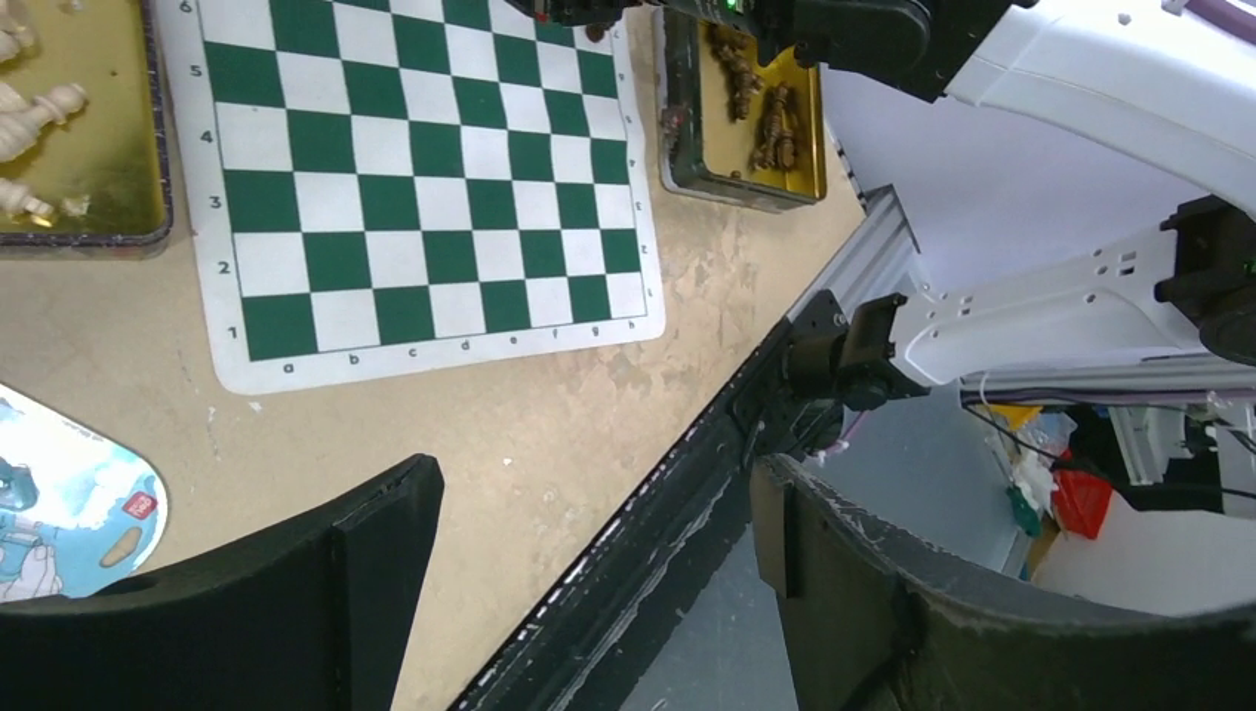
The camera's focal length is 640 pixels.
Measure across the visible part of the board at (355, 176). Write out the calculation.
True size ≈ 33.7 cm
Edge pixels: (191, 200), (644, 136)
Size in the image = √((644 − 191)² + (200 − 136)²) = 457 px
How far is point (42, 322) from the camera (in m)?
0.31
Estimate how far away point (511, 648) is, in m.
0.45
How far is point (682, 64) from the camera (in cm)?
53.6
